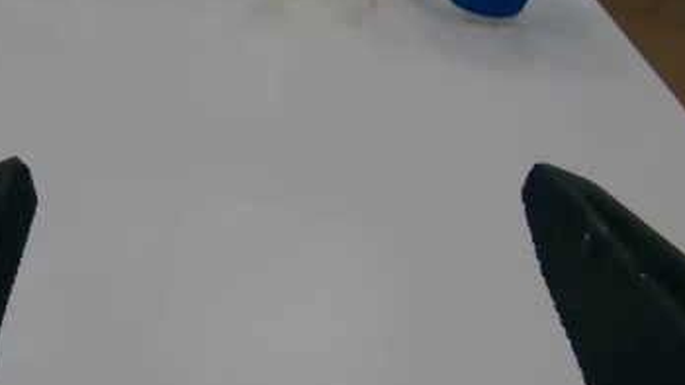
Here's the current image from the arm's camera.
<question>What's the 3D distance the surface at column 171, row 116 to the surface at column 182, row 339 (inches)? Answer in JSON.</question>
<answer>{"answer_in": 6.0}</answer>
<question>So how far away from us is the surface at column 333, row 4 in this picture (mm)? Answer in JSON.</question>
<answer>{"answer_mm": 497}</answer>
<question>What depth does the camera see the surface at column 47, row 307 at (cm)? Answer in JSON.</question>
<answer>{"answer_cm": 24.8}</answer>
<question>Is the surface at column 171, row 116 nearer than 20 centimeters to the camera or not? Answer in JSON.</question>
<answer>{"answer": false}</answer>
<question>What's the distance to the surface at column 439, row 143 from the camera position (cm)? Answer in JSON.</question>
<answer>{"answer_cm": 38.8}</answer>
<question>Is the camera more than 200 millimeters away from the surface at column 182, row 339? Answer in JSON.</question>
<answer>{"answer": true}</answer>
